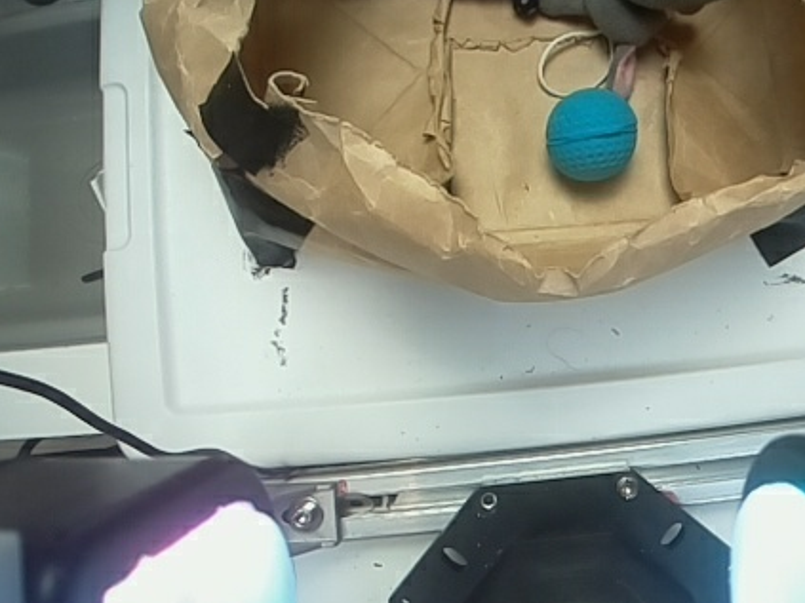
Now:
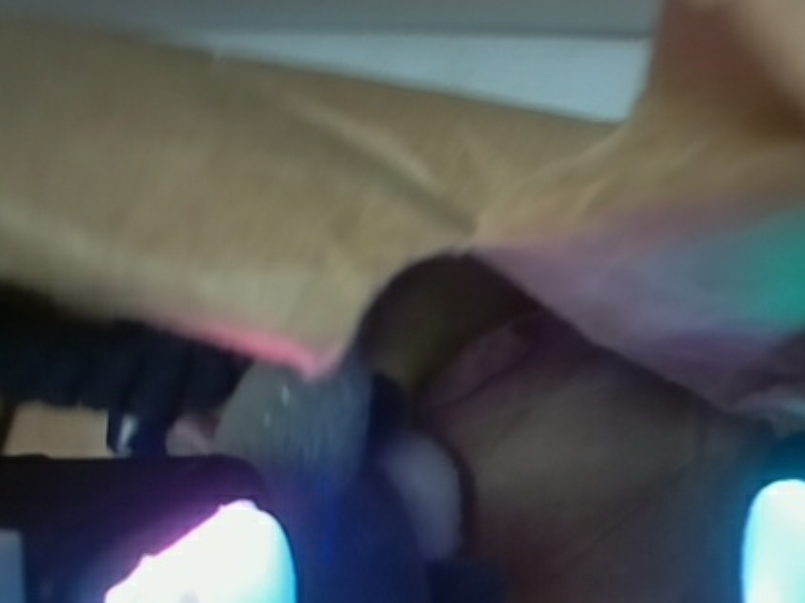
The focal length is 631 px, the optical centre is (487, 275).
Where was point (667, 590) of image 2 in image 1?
[762, 34]
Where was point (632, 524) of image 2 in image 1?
[742, 9]
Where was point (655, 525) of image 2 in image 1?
[752, 8]
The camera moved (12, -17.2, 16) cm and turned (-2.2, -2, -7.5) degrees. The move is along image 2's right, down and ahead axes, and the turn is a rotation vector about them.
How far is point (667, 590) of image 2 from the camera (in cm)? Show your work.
Match in image 1: (762, 34)
Lens distortion: too large to triangulate
Depth by eye ≈ 12.6 cm
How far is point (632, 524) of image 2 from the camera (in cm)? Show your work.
Match in image 1: (742, 9)
Lens distortion: small
Corrected for the turn = (742, 9) rotated by (2.2, 2, 7.5) degrees = (808, 14)
Shift in y = 14 − 524 = -510 px
Pixels from centre = 14 − 275 = -261 px
Depth = (focal length × move down − pixels from centre × move ahead) / shift = (631 × (-17.2) − (-261) × 16) / (-510) = (-10853.2 − (-4176)) / (-510) = -6677.2 / (-510) = 13.1 cm
